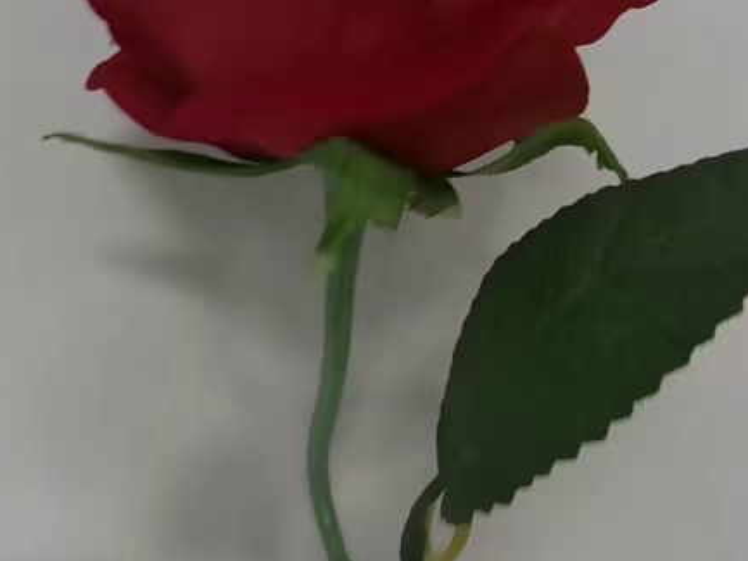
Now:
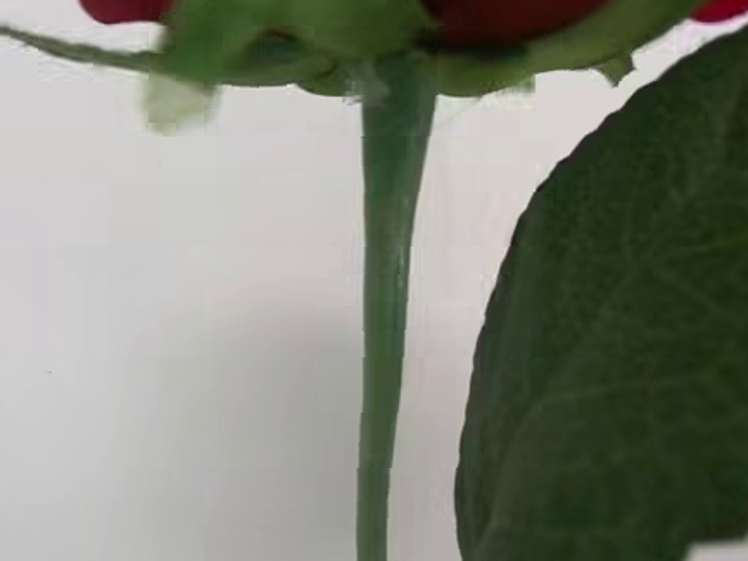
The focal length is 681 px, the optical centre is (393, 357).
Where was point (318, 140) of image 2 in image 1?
out of view
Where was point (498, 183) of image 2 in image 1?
out of view
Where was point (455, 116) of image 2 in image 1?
out of view
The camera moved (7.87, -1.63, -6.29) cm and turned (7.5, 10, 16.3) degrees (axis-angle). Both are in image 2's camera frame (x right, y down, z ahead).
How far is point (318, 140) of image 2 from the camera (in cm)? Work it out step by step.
In image 1: out of view, so can't triangulate
Depth ≈ 25.9 cm
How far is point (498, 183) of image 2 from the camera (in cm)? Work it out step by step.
In image 1: out of view, so can't triangulate
Depth ≈ 29.4 cm
